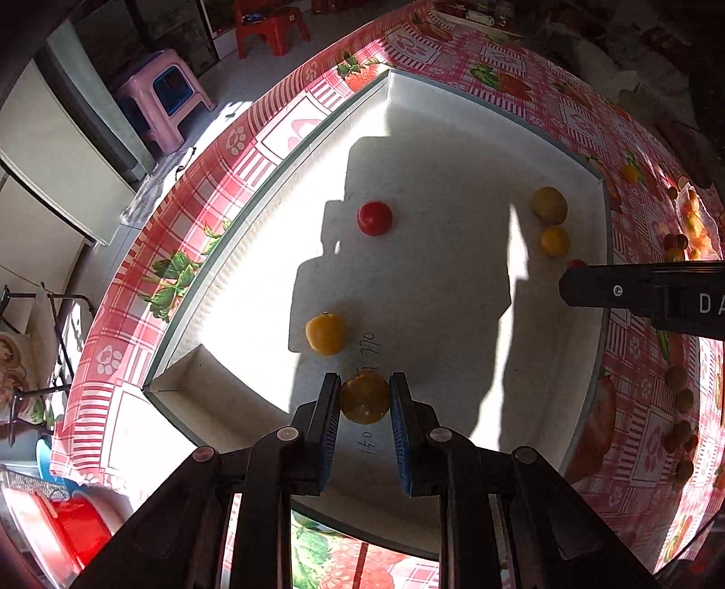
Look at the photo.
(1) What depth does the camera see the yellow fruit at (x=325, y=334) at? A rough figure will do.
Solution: Around 13 centimeters
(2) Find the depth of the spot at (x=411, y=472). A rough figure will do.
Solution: Around 7 centimeters
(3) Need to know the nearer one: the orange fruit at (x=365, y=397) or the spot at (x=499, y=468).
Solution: The spot at (x=499, y=468)
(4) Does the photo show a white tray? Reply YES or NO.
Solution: YES
